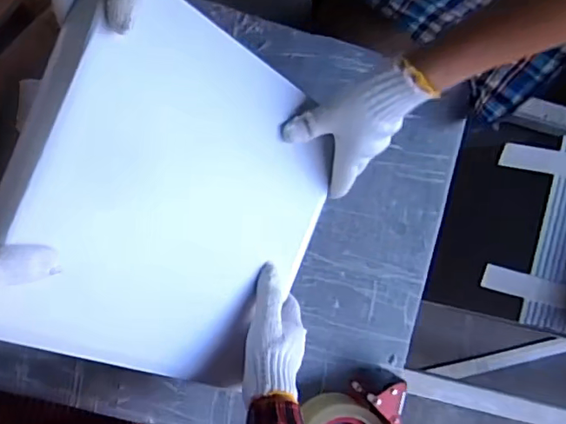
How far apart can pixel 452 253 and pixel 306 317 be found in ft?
1.577

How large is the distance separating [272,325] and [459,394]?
32.81 inches

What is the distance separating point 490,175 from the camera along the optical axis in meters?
0.959

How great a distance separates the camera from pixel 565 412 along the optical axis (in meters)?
1.261

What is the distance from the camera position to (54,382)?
529mm

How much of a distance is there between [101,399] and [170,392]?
0.271 feet

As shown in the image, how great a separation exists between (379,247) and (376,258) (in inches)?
0.58

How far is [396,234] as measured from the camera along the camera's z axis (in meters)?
0.670

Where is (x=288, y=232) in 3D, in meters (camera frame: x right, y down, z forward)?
(0.002, 0.023, 0.562)

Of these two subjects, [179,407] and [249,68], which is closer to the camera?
[249,68]

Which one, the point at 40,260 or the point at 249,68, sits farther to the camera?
the point at 249,68

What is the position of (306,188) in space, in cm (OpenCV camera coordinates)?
(2.1, -2.5, 56.1)

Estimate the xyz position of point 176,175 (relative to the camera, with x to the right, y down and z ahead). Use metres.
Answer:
(-0.105, -0.035, 0.490)

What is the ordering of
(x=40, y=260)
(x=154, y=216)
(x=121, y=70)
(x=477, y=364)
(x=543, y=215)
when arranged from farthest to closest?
(x=477, y=364) > (x=543, y=215) > (x=154, y=216) > (x=121, y=70) > (x=40, y=260)

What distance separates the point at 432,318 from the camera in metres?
1.372

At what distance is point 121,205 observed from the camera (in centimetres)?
45.8

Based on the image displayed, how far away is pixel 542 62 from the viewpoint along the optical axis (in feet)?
2.146

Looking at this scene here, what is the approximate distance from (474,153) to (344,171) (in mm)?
498

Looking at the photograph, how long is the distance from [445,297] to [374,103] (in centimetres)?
61.9

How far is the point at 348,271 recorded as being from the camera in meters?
0.648

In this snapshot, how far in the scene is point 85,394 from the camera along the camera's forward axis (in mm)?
553

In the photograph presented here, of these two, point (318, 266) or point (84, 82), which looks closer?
point (84, 82)

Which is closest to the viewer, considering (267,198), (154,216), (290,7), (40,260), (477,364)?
(40,260)
